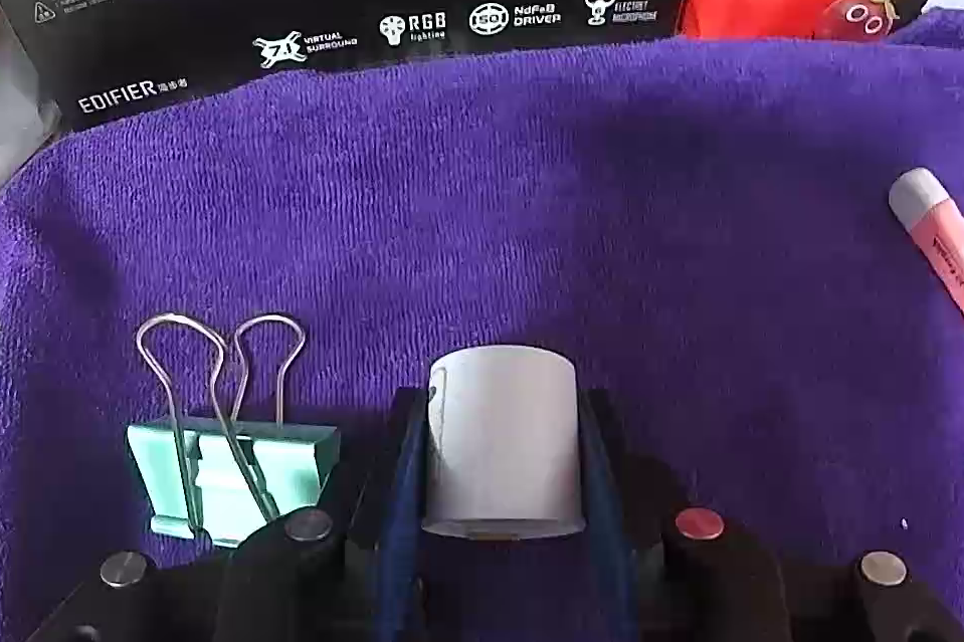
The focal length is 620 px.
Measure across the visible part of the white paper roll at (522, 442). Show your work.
Actual size ≈ 2.6 cm
Endpoints: (430, 442), (578, 442)
Apparent size = 578 - 430 = 148 px
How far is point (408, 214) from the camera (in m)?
0.145
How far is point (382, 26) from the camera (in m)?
0.170
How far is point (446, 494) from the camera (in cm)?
9.9
